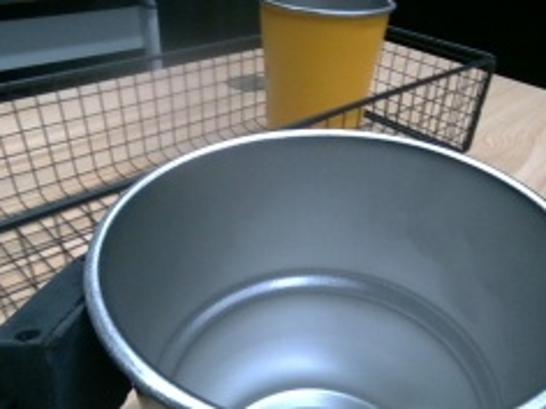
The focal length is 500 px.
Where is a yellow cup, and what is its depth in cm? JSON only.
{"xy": [322, 19], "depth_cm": 27.5}
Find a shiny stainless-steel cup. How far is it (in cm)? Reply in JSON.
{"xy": [348, 301], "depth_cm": 12.5}
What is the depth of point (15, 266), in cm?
26.6
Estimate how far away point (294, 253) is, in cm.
11.6
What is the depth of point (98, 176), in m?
0.34
